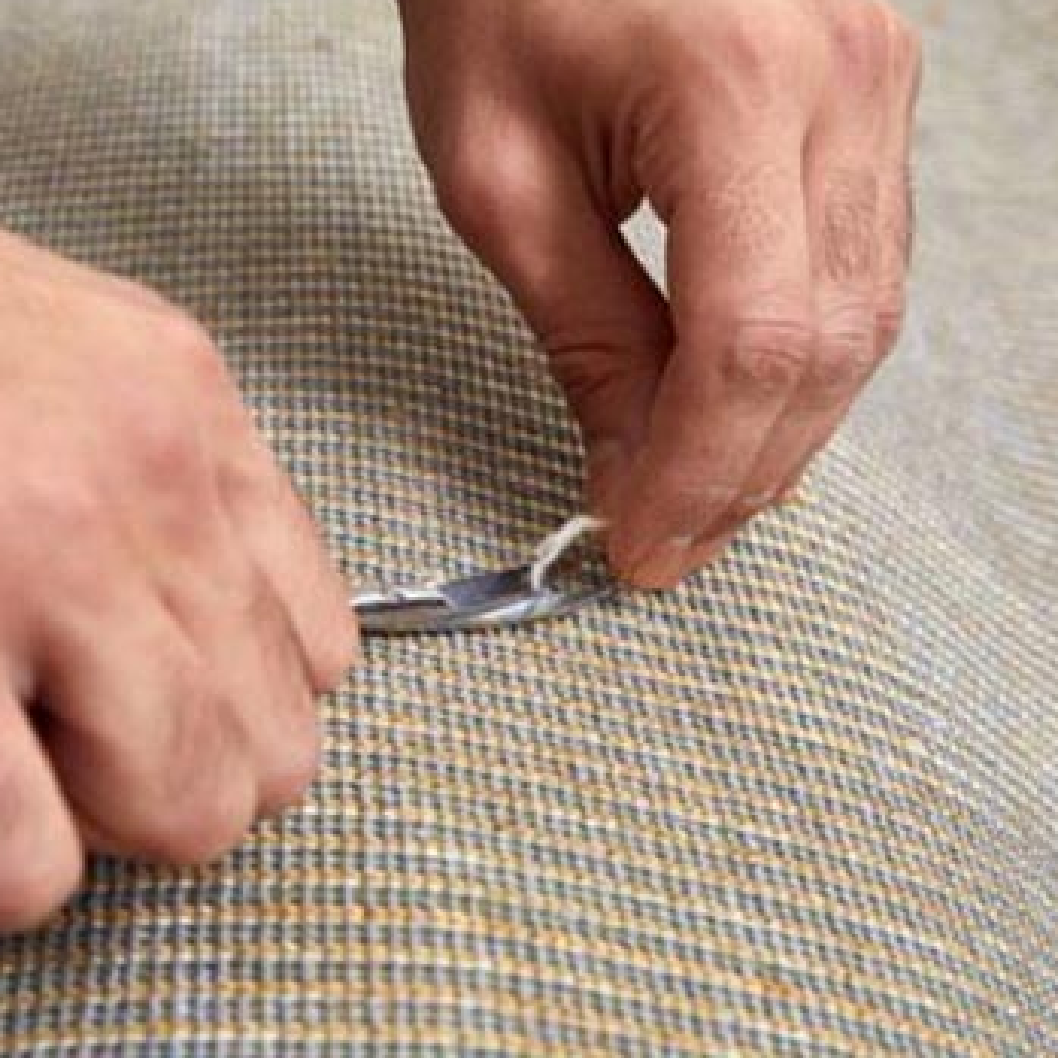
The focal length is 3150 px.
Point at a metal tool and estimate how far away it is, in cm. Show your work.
Pixel: (486, 595)
Edges: (359, 619), (610, 580)
Apparent size = √((610 - 359)² + (619 - 580)²) = 254 px
Physical size ≈ 4.3 cm
Distance from the camera = focal length · physical size / apparent size = 3150 · 4.3 / 254 = 53.3 cm
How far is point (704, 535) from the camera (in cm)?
54.0
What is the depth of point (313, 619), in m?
0.47
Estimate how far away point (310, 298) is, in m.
0.59
